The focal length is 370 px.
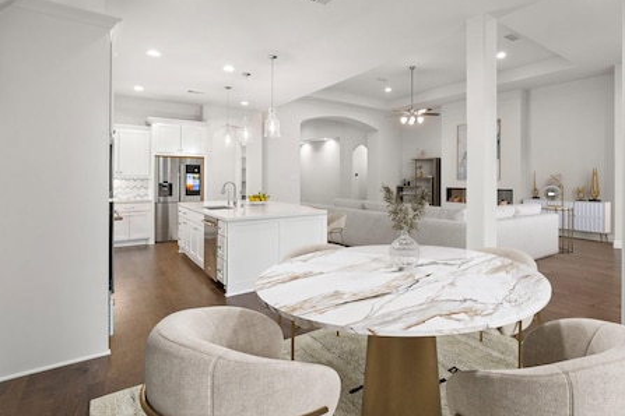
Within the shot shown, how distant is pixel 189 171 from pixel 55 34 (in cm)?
503

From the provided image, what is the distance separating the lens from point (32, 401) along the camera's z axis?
2198 mm

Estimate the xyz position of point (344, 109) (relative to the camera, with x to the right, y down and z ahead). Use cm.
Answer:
(81, -246, 887)

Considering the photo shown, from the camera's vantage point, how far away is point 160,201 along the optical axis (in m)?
7.12

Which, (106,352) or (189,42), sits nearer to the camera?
(106,352)

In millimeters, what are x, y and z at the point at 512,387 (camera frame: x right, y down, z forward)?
(529, 468, 979)

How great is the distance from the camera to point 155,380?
1107mm

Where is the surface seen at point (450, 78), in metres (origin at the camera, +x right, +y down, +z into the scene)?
(2.78, -2.60, 7.00)

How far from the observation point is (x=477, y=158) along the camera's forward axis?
3345 millimetres

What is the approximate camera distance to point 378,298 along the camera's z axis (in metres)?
1.38

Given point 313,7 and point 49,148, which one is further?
point 313,7

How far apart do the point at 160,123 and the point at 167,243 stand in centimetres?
225

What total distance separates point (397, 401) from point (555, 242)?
5228mm

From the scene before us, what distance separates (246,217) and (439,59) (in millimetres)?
4226

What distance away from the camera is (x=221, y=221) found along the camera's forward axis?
3.95 m

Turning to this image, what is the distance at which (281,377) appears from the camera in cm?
108

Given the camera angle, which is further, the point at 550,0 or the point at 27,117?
the point at 550,0

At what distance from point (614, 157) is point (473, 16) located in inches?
186

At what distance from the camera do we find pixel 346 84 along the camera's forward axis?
7.50m

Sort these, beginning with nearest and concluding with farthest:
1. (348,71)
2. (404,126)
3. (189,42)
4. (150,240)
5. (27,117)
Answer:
(27,117)
(189,42)
(348,71)
(150,240)
(404,126)

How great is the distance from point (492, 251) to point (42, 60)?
10.2 ft

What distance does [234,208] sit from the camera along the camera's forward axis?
483cm

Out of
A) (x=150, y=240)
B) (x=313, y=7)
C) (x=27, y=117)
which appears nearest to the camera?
(x=27, y=117)
